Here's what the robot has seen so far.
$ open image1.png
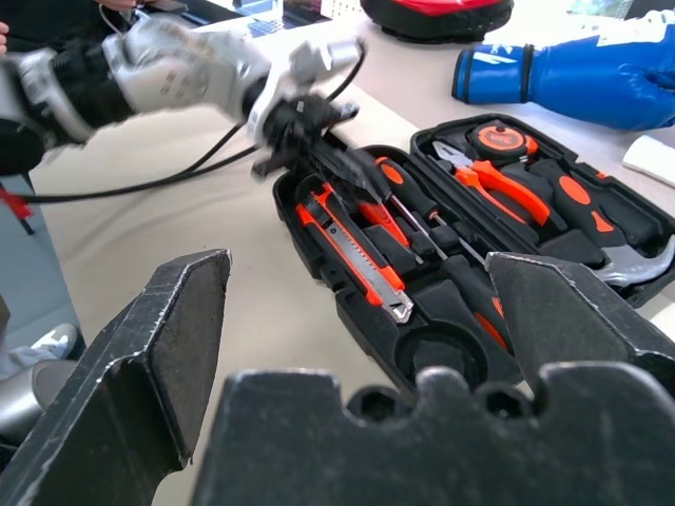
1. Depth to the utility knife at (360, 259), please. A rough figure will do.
31 cm
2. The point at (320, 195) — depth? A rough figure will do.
35 cm
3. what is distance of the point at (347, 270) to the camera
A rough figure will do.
30 cm
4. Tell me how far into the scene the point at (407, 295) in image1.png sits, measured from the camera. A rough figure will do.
29 cm
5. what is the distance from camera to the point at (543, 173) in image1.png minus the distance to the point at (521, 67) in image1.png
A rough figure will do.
-7 cm
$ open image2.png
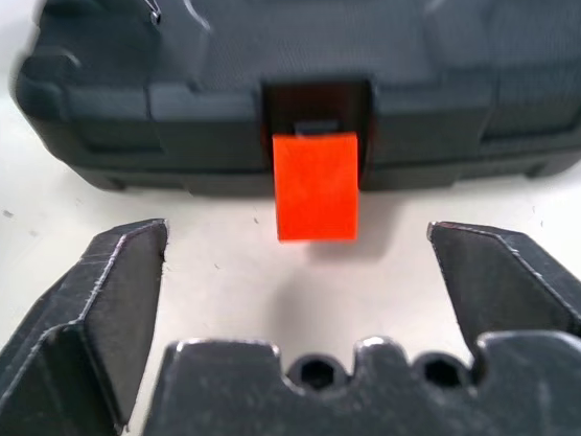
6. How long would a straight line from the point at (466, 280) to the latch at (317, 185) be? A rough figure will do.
6 cm
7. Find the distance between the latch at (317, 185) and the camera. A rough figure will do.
14 cm
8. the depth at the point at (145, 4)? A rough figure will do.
16 cm
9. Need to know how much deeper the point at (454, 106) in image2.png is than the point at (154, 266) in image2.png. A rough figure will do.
5 cm
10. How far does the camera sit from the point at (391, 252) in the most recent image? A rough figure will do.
16 cm
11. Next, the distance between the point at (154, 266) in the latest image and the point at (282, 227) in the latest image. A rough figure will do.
6 cm
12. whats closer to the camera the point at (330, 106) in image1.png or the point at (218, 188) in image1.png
the point at (330, 106) in image1.png
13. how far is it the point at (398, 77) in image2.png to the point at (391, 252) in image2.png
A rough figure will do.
6 cm
